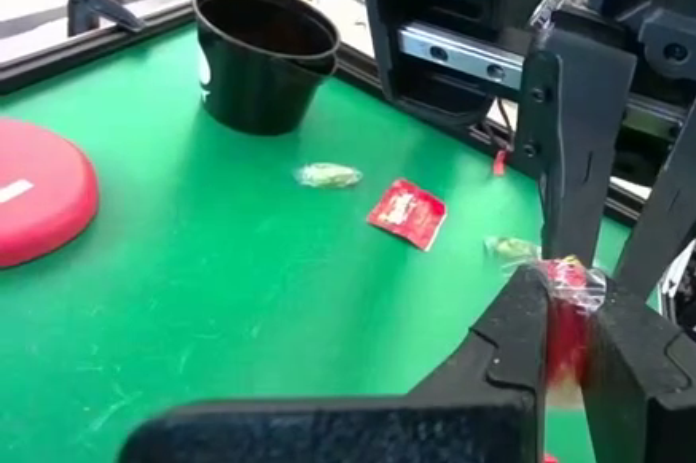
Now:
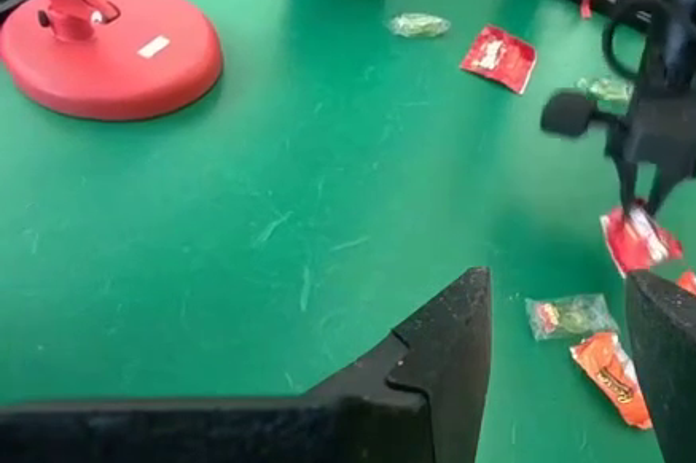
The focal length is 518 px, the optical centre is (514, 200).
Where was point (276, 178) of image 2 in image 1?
[130, 349]
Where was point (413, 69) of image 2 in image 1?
[315, 221]
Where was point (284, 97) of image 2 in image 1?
[162, 250]
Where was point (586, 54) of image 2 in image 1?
[497, 212]
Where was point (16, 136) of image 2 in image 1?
out of view
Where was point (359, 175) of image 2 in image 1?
[233, 344]
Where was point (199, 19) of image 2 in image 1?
[77, 162]
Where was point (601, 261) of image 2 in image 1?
hidden
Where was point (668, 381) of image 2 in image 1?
on the gripper
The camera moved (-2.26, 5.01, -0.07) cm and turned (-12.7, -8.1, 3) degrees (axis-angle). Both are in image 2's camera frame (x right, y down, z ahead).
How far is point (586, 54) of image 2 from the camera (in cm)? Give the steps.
In image 1: (497, 212)
Lens distortion: small
Corrected for the turn = (497, 212) rotated by (12.7, 8.1, -3) degrees = (569, 94)
Disparity in y = 94 − 54 = 40 px
Pixels from centre = 94 − 200 = -106 px
Depth = (focal length × move down − pixels from centre × move ahead) ÷ disparity = (518 × 5.01 − (-106) × (-0.07)) ÷ 40 = (2595.18 − 7.42) ÷ 40 = 2587.76 ÷ 40 = 64.7 cm
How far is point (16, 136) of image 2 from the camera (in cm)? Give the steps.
In image 1: out of view, so can't triangulate
Depth by eye ≈ 37.2 cm
